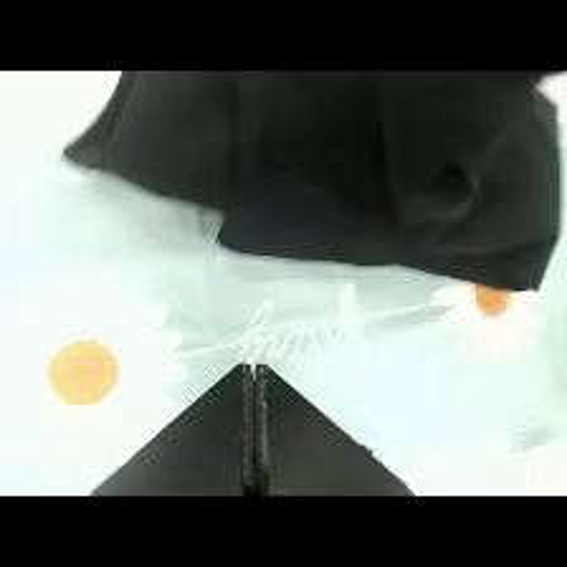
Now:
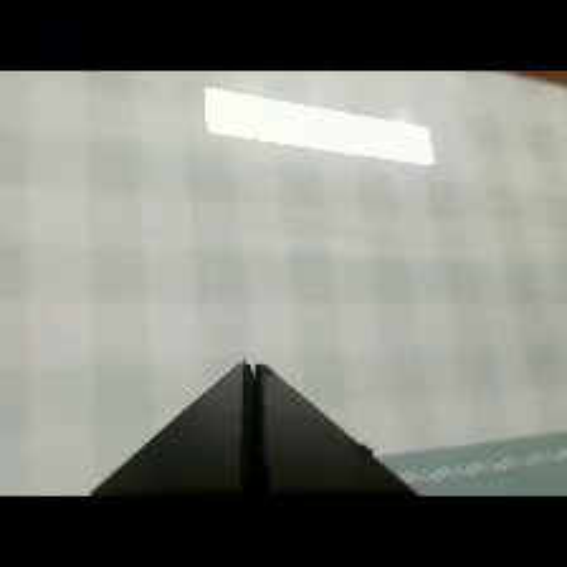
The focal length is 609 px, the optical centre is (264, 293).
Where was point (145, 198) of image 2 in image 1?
out of view
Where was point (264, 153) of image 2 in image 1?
out of view
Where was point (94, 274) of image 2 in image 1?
out of view
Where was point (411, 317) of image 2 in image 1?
out of view
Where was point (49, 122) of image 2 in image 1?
out of view
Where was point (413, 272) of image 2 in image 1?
out of view
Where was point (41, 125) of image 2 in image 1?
out of view
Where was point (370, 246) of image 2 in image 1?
out of view
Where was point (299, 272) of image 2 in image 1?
out of view
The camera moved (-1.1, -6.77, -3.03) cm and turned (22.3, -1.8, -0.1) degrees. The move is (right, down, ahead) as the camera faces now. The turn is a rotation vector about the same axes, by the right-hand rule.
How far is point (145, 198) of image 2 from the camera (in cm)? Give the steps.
Same point in image 1: out of view, so can't triangulate
Depth ≈ 45.3 cm
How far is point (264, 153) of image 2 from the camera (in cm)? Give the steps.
Same point in image 1: out of view, so can't triangulate
Depth ≈ 51.0 cm
